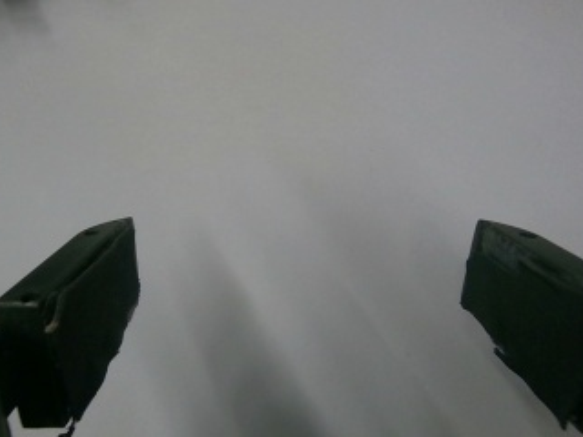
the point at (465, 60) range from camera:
20.7 centimeters
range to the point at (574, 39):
21.1 centimeters
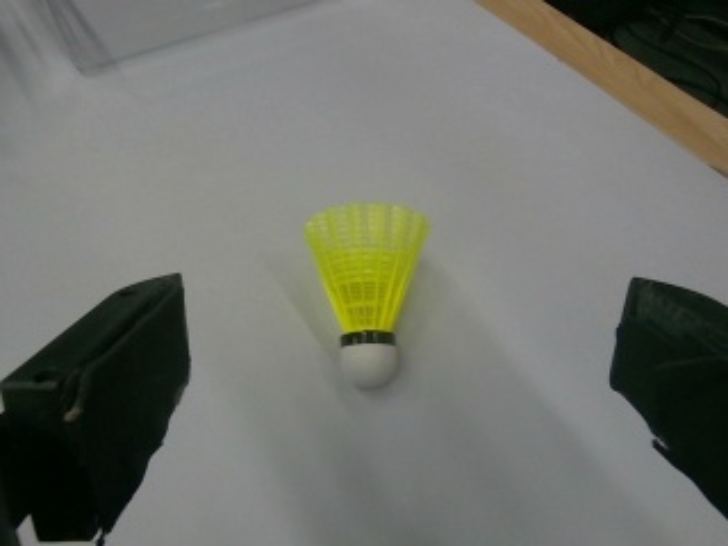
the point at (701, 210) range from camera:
32.8 centimeters
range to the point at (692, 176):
34.5 centimeters
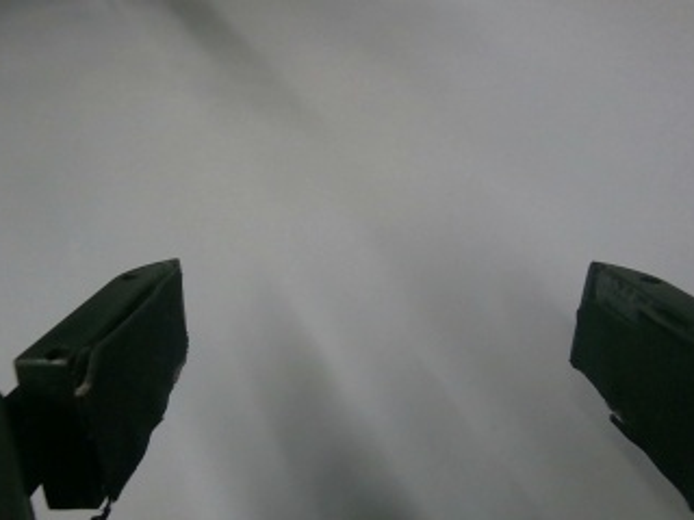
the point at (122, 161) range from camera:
21.6 centimeters
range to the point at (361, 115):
21.5 centimeters
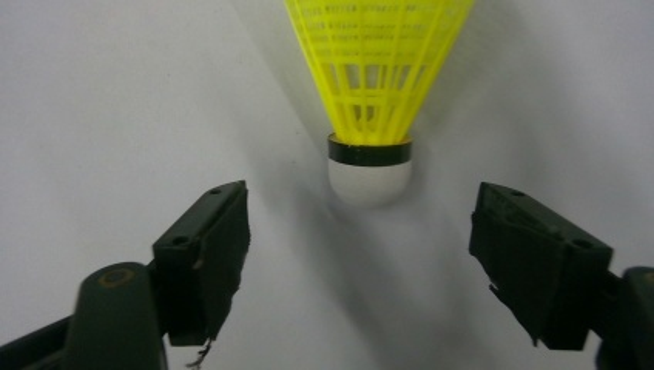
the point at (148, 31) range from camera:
12.4 centimeters
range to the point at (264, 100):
12.4 centimeters
